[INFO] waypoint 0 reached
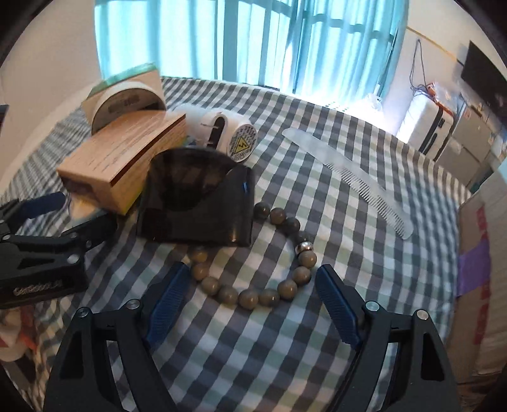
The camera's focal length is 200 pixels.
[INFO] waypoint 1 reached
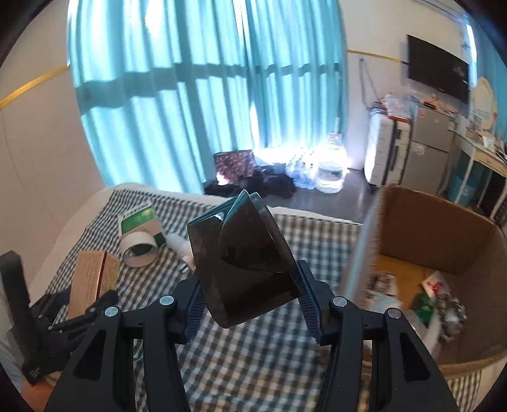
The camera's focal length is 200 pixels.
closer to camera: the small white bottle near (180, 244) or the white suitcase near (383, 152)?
small white bottle

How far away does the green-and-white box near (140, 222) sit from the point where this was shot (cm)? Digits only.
35.4

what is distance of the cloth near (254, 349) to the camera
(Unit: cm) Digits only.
23.2

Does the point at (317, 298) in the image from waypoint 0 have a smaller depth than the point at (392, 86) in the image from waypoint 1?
yes

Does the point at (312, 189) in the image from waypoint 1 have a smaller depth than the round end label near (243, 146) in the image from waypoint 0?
no

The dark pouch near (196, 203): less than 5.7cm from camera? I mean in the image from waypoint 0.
no

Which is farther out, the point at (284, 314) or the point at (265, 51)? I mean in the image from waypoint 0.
point at (265, 51)

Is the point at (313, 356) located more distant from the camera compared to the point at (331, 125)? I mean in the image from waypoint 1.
no

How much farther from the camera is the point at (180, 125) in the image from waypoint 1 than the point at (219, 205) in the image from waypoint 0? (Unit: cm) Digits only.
91.9

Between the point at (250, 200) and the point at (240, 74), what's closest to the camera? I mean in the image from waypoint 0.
point at (250, 200)

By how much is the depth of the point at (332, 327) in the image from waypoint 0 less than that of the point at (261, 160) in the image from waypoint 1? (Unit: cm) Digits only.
167.4

